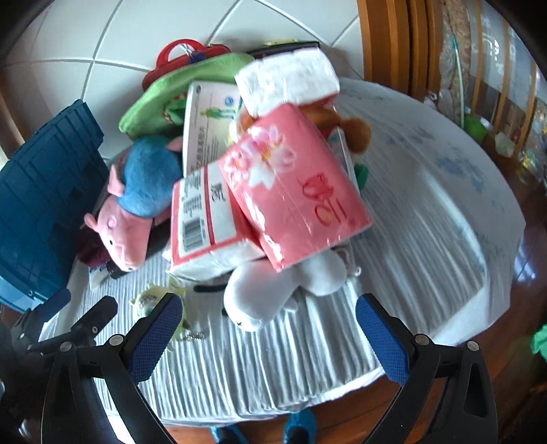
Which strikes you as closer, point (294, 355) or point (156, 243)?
point (294, 355)

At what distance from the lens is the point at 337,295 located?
210 mm

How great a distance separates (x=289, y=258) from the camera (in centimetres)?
15.9

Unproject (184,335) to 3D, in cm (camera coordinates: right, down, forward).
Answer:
(-10.4, 12.3, 21.6)

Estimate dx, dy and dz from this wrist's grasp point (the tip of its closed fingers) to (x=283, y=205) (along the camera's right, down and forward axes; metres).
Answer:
(0.009, -0.056, 0.023)

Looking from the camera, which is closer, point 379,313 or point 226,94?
point 379,313

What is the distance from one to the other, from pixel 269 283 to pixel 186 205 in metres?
0.113

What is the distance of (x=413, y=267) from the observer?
20.5cm

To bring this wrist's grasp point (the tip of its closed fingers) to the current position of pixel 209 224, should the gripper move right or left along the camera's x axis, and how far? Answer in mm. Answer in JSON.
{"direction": "left", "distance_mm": 55}

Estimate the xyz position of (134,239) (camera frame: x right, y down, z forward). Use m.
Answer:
(-0.176, 0.008, 0.233)

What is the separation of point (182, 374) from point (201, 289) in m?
0.112

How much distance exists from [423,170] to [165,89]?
1.293 ft

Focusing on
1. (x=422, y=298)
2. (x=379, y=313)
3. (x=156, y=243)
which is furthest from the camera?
(x=156, y=243)

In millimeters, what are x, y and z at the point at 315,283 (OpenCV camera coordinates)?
(45, 51, 201)

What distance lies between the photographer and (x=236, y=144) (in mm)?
166

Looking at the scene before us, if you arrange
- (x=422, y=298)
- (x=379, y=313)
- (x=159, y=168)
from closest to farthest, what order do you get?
(x=379, y=313)
(x=422, y=298)
(x=159, y=168)

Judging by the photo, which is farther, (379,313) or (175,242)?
(175,242)

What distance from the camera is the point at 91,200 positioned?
425 millimetres

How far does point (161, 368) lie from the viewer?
0.635ft

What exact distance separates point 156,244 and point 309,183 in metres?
0.250

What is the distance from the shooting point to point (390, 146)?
1.098 feet

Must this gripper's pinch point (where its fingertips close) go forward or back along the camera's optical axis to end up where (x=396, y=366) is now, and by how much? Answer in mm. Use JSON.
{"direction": "back", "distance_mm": 70}

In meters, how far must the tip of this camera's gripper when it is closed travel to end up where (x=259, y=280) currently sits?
0.056

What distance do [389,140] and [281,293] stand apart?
37.0 centimetres

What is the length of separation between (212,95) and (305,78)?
11.2cm

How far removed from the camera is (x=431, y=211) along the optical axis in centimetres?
23.9

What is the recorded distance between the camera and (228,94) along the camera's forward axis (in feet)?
0.660
